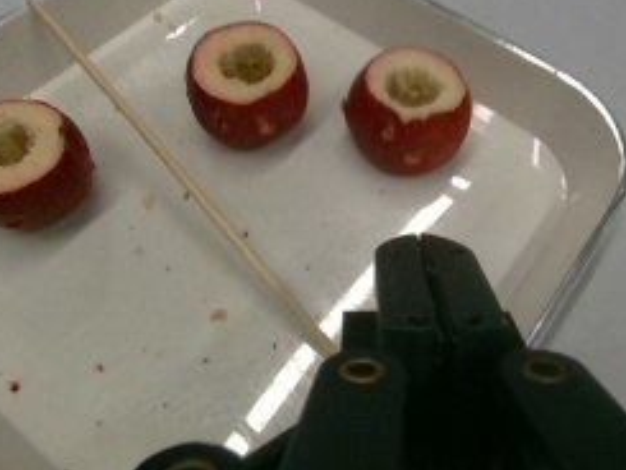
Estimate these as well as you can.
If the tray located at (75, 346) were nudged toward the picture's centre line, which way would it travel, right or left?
right
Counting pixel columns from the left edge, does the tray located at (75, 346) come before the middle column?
yes
